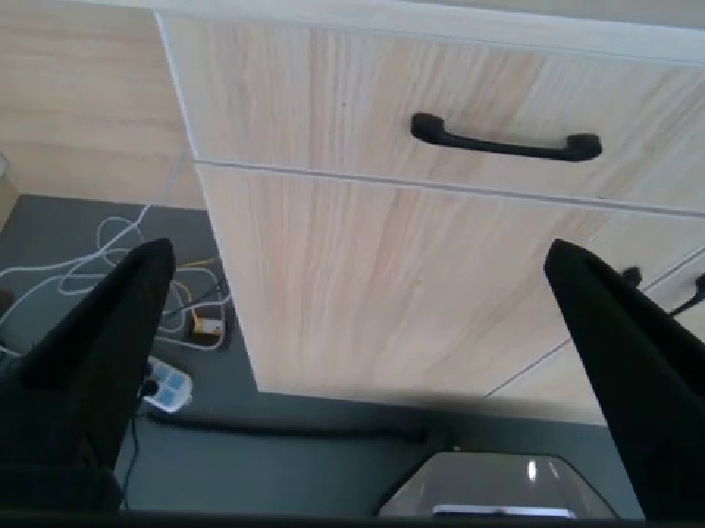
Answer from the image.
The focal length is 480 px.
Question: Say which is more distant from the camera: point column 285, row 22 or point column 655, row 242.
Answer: point column 655, row 242

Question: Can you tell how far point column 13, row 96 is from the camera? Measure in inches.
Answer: 34.0 in

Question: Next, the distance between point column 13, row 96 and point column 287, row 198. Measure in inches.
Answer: 30.4 in

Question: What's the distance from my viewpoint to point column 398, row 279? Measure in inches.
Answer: 20.2 in

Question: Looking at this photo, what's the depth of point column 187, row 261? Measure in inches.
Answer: 42.4 in

